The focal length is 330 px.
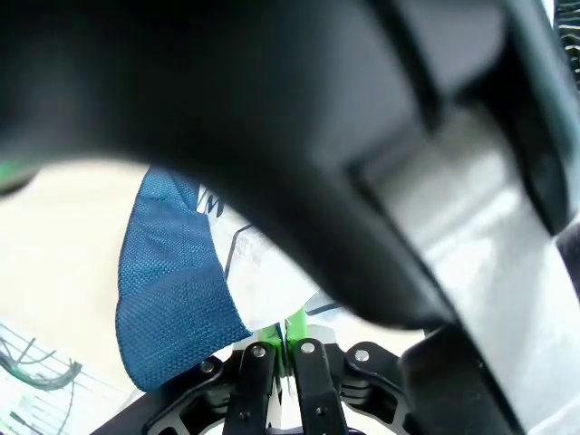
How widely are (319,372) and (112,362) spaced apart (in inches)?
13.56

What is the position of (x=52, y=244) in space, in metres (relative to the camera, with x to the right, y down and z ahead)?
(-0.255, 0.022, 0.286)

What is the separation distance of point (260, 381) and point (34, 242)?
1.094 feet

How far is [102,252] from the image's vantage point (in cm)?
30.0

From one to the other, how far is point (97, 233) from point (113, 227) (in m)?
0.02

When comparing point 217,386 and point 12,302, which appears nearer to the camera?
point 217,386

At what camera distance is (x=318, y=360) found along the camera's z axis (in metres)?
0.09

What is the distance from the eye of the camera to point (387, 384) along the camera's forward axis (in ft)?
0.27

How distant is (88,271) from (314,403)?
314 mm

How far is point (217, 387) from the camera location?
0.09 metres

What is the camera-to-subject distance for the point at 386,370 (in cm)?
8.6

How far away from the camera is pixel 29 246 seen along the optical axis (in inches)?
10.94

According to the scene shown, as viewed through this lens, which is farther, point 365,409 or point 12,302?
point 12,302

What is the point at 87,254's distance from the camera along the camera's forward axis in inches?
11.68

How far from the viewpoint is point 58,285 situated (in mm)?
293

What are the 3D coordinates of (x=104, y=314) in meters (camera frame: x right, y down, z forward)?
(-0.202, 0.099, 0.308)
